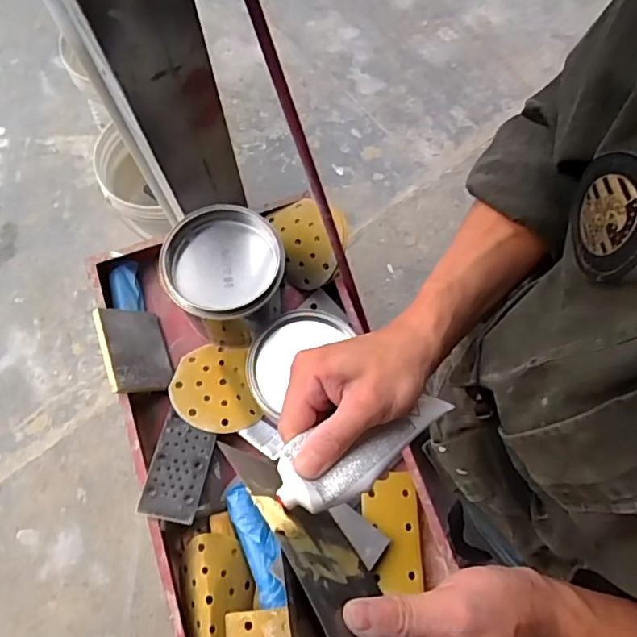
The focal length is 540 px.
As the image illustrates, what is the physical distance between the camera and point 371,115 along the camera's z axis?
1.679 meters

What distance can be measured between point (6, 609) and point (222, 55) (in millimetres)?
1653

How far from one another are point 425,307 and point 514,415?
3.51 inches

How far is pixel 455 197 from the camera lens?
158.5cm

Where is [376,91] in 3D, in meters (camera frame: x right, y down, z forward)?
(0.185, -0.718, 1.703)

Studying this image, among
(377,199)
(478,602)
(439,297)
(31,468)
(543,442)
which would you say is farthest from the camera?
(377,199)

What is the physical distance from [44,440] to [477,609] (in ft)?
4.518

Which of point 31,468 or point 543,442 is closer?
point 543,442

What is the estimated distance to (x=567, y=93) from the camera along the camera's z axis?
1.173 feet

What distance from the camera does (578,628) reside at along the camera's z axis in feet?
0.942

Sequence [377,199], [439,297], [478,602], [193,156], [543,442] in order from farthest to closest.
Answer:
1. [377,199]
2. [193,156]
3. [439,297]
4. [543,442]
5. [478,602]

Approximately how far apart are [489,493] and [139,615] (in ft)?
3.604

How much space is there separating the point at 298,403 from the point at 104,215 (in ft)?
4.737

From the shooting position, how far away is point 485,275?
1.238ft

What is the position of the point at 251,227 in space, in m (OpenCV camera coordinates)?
(-0.088, -0.118, 0.703)

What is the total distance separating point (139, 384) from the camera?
2.347 ft

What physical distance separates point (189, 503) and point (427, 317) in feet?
1.463

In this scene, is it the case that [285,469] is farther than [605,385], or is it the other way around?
[285,469]

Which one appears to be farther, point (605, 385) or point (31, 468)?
point (31, 468)

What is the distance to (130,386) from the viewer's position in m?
0.705

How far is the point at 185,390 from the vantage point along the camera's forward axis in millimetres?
731

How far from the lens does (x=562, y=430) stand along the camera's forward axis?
301 mm

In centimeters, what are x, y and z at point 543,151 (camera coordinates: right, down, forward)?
(16.3, -12.0, 38.8)
